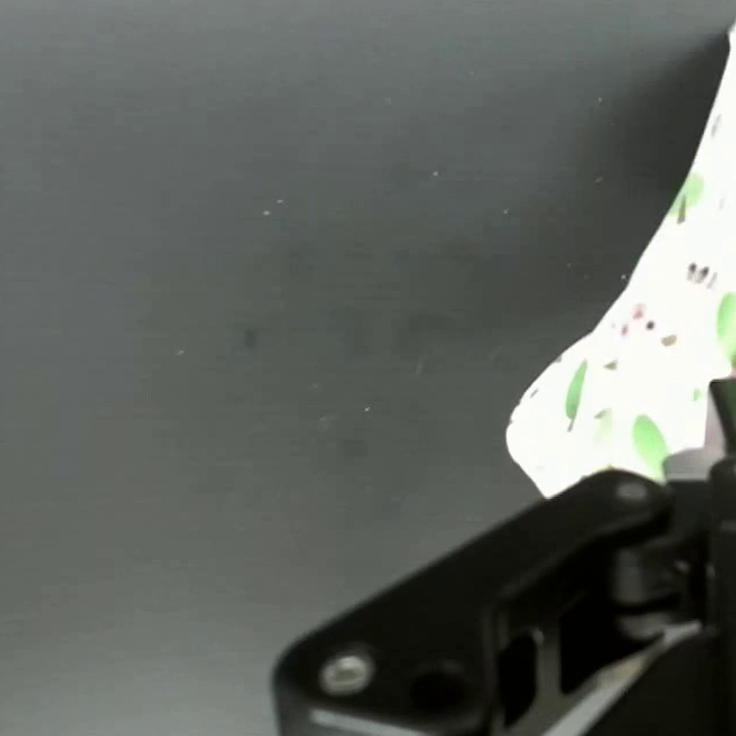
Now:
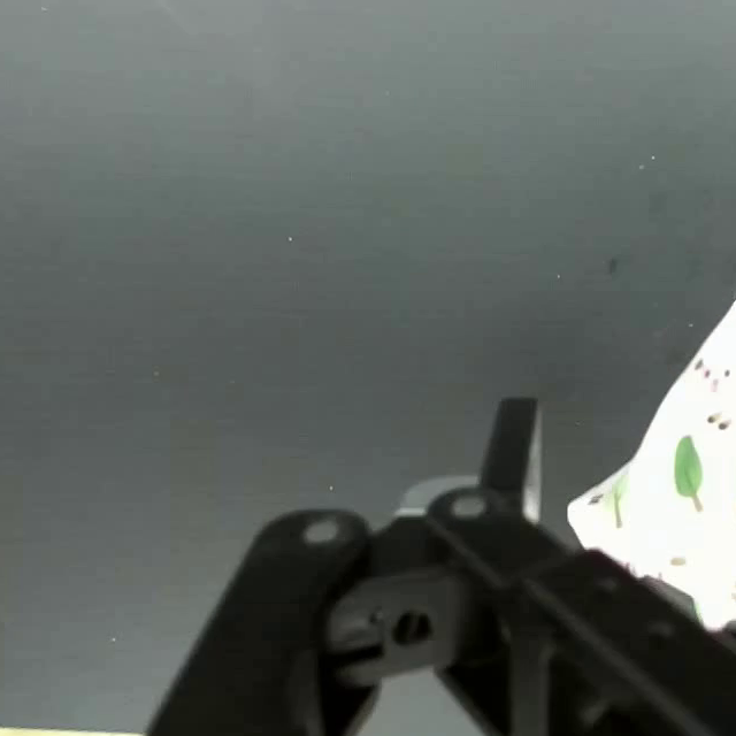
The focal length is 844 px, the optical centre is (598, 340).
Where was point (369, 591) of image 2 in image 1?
on the gripper
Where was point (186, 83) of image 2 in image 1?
out of view
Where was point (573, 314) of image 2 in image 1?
[209, 399]
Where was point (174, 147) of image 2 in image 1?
out of view
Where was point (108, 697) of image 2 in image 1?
out of view
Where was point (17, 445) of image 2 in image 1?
out of view
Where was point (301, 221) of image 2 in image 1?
out of view
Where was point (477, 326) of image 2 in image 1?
[84, 416]
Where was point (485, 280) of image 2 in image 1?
[83, 359]
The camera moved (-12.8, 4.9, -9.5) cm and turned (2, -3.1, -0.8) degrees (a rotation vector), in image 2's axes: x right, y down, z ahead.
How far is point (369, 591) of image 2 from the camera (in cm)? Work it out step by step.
In image 1: it moves with the camera, so can't triangulate
Depth ≈ 11.0 cm
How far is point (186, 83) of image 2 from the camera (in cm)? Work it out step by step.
In image 1: out of view, so can't triangulate
Depth ≈ 40.4 cm
